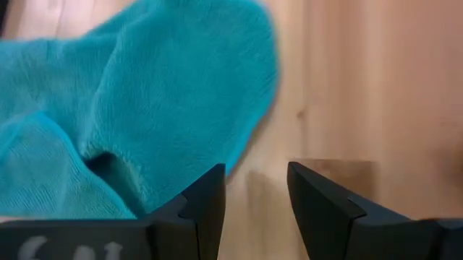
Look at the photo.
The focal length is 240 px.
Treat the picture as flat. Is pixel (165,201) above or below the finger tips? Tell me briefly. Pixel (165,201) appears below the finger tips in the picture.
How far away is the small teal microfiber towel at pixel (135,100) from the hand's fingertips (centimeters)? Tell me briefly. Roughly 9.0 centimeters.
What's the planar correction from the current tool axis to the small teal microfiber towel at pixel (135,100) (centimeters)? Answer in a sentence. Move 7.2 centimeters to the left and 2.4 centimeters up.
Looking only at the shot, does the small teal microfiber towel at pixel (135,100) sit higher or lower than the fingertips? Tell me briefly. The small teal microfiber towel at pixel (135,100) is higher in the shot.
